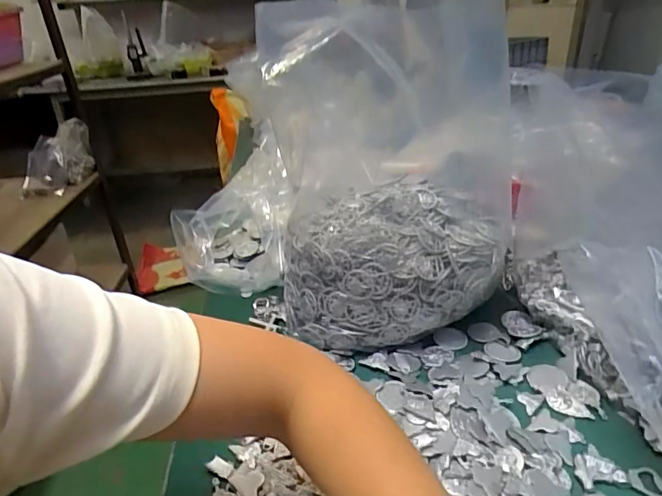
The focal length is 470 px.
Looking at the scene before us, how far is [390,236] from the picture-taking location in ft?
1.726

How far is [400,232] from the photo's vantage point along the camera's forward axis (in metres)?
0.533

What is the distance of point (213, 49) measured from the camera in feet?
8.164

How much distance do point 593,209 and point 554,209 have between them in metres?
0.054

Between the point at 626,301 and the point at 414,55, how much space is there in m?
0.787

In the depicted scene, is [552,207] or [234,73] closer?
[552,207]

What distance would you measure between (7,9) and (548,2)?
7.138 ft

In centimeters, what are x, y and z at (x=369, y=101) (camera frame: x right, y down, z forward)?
(11.0, -42.0, 135.7)

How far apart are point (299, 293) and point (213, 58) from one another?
2.303 m

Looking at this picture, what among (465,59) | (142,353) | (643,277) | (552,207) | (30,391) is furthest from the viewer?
(465,59)

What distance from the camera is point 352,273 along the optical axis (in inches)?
19.81

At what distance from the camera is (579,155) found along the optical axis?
2.073 feet

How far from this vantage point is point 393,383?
1.642ft

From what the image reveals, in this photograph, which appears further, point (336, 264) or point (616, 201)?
point (616, 201)

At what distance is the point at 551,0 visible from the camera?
7.160ft

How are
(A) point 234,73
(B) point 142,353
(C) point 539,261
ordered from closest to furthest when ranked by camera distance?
(B) point 142,353, (C) point 539,261, (A) point 234,73

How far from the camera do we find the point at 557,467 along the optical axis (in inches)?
16.01

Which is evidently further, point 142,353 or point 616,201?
point 616,201

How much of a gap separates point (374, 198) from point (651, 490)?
1.280ft

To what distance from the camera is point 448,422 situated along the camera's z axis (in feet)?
1.444

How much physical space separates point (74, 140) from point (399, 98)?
108.0 cm

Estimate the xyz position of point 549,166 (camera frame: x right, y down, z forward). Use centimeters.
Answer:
(31.0, -11.5, 67.1)

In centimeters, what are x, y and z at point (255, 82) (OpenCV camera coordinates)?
(-21.3, -46.6, 133.5)
